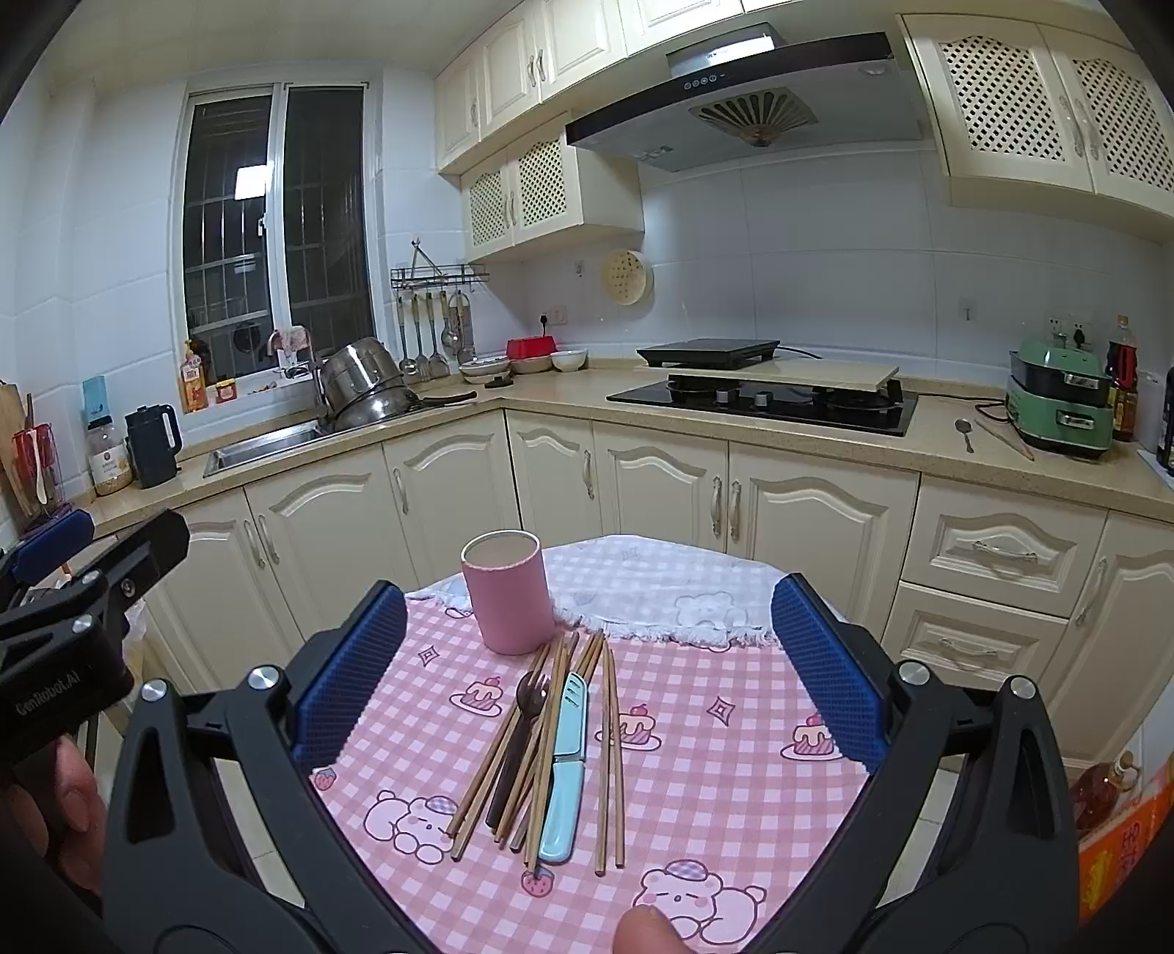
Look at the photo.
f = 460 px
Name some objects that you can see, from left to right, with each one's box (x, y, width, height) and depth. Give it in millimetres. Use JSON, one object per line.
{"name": "stainless steel pot", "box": [320, 338, 83, 77], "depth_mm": 1372}
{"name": "stainless steel pot", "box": [334, 385, 142, 47], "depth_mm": 1362}
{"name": "wooden chopstick", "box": [451, 707, 70, 155], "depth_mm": 266}
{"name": "pink cup", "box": [461, 530, 94, 125], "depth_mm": 406}
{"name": "red container", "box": [506, 335, 52, 25], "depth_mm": 1947}
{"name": "wooden chopstick", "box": [525, 638, 43, 233], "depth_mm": 258}
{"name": "light blue knife", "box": [539, 673, 49, 191], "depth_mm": 329}
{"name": "black range hood", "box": [566, 32, 357, 140], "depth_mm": 987}
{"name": "black gas stove", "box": [608, 371, 309, 65], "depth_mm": 866}
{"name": "black induction cooker", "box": [637, 338, 143, 32], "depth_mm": 1028}

